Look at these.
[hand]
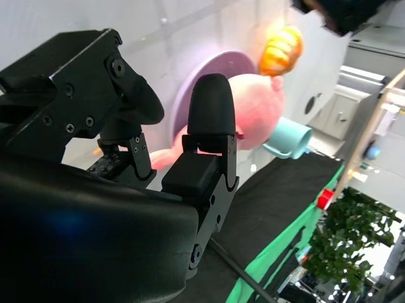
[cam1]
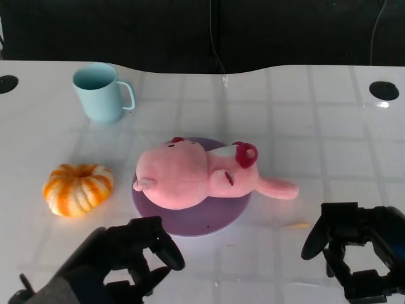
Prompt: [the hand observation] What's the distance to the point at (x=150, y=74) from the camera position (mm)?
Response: The camera is separated from the point at (x=150, y=74) by 305mm.

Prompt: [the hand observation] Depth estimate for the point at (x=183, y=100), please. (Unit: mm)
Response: By my estimate, the point at (x=183, y=100) is 336mm from the camera.

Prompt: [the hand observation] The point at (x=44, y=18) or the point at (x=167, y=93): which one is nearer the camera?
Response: Between the point at (x=44, y=18) and the point at (x=167, y=93), the lens is nearest to the point at (x=44, y=18).

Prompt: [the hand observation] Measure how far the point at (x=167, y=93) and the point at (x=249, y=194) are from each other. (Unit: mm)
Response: The straight-line distance between the point at (x=167, y=93) and the point at (x=249, y=194) is 720mm.

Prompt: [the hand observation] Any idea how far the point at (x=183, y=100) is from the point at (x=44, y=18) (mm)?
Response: The actual distance between the point at (x=183, y=100) and the point at (x=44, y=18) is close to 174mm.

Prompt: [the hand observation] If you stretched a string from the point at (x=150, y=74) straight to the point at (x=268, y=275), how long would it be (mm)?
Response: The point at (x=150, y=74) and the point at (x=268, y=275) sit about 1009mm from each other.

